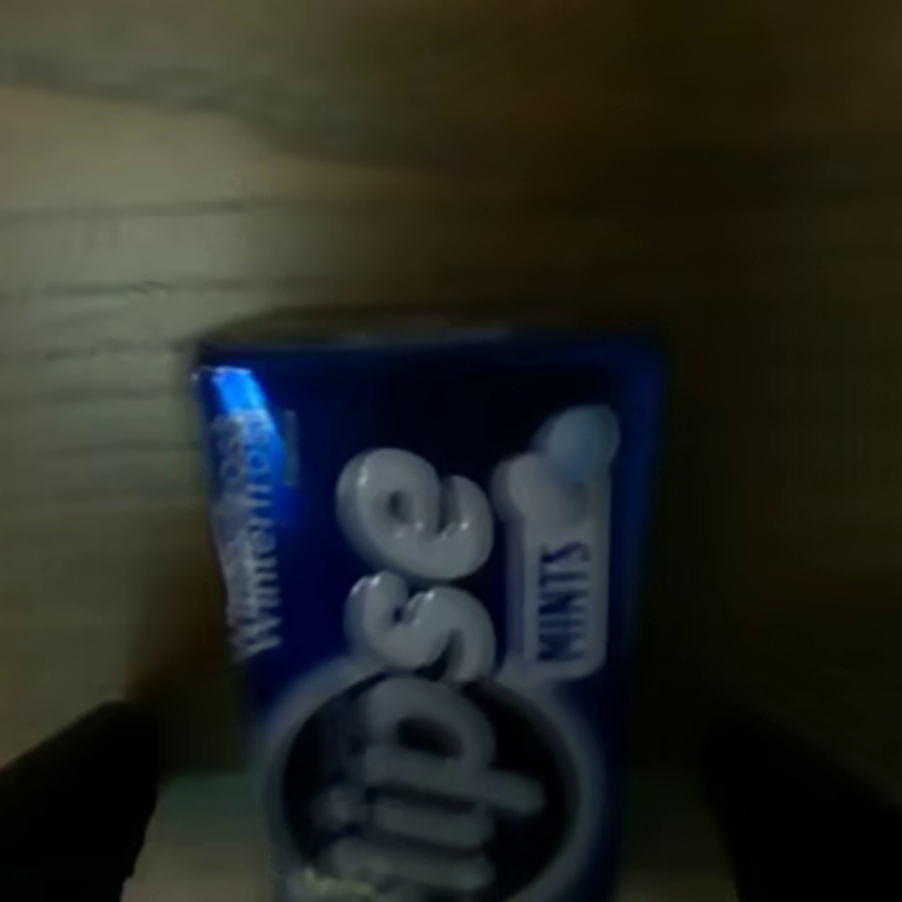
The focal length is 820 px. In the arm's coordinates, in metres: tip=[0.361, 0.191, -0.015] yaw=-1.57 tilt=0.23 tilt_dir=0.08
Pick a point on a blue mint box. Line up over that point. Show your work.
Blue mint box: pixel (434, 625)
Where the gripper would land: (444, 710)
Offset right in the picture ≈ -0.001 m
Offset up in the picture ≈ 0.025 m
Picture right, in the arm's axes = (cos(yaw), sin(yaw)) = (cos(-1.57), sin(-1.57)) = (0.001, -1.000)
Picture up, in the arm's axes = (-sin(yaw), cos(yaw)) = (1.000, 0.001)
Move = offset right · picture right + offset up · picture up = -0.001 · (0.001, -1.000) + 0.025 · (1.000, 0.001) = (0.025, 0.001) m
New position = tip + move = (0.361, 0.191) + (0.025, 0.001) = (0.386, 0.192) m
Distance to move = √(0.025² + 0.001²) = 0.025 m
Lined up before moving (within 0.02 m)? 0.025 ≥ 0.02, so no
